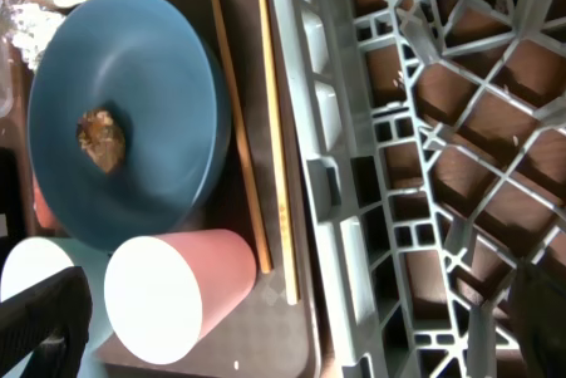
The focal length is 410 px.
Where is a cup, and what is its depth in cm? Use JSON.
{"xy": [178, 275], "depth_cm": 23.8}
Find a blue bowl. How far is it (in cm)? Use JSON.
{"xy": [128, 63], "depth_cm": 35.9}
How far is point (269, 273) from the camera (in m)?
0.308
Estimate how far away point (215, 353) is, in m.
0.328
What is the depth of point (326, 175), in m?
0.202
